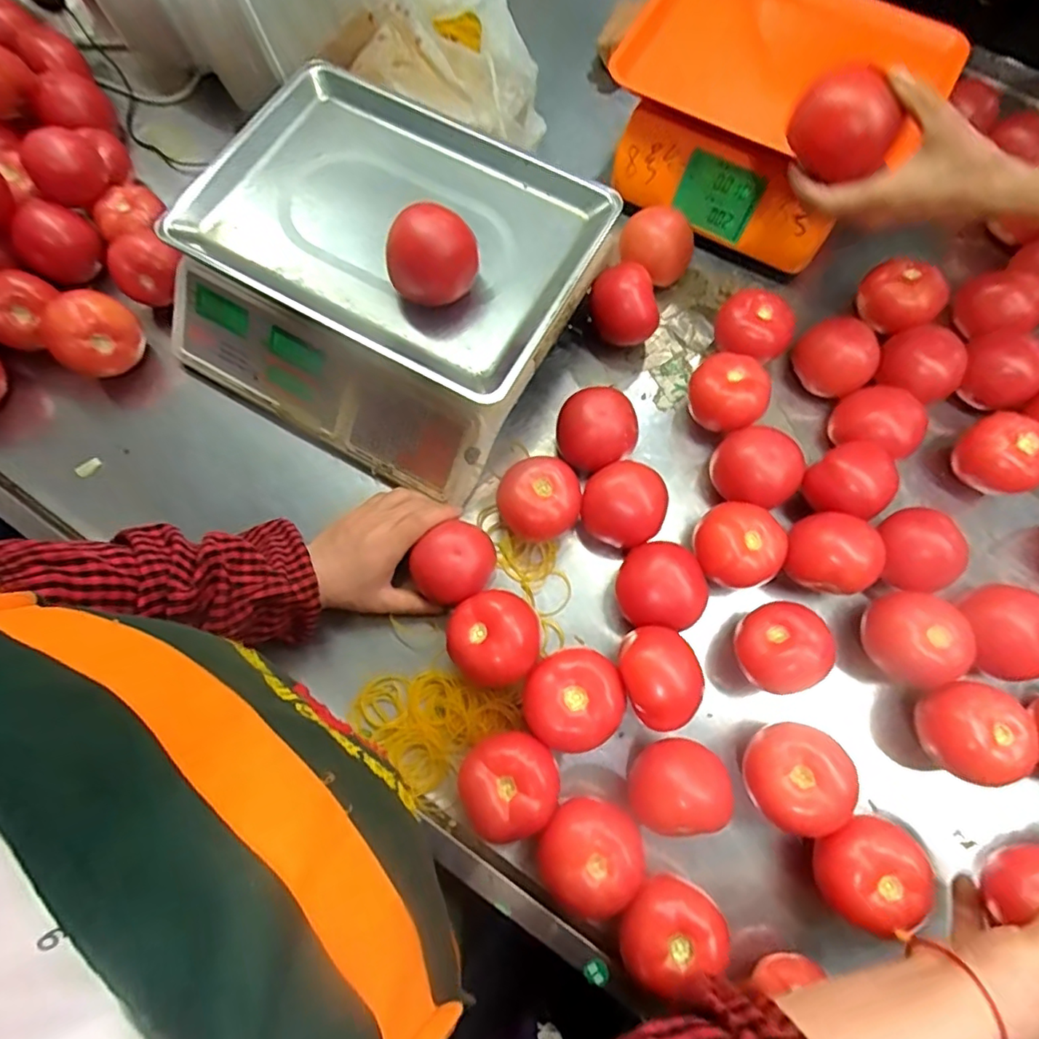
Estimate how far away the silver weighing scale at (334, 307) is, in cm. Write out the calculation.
Edges: (200, 174), (539, 365)
Physical size ≈ 37.2 cm
Apparent size = √((539 − 200)² + (365 − 174)²) = 389 px
Focal length ≈ 560 px
Depth = focal length × physical size ÷ apparent size = 560 × 37.2 ÷ 389 = 53.6 cm
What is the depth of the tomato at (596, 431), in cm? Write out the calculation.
Edges: (589, 387), (589, 475)
Physical size ≈ 8.4 cm
Apparent size = 475 − 387 = 88 px
Depth = focal length × physical size ÷ apparent size = 560 × 8.4 ÷ 88 = 53.5 cm
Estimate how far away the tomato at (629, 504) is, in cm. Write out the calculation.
Edges: (624, 459), (624, 550)
Physical size ≈ 8.3 cm
Apparent size = 550 − 459 = 91 px
Depth = focal length × physical size ÷ apparent size = 560 × 8.3 ÷ 91 = 51.1 cm
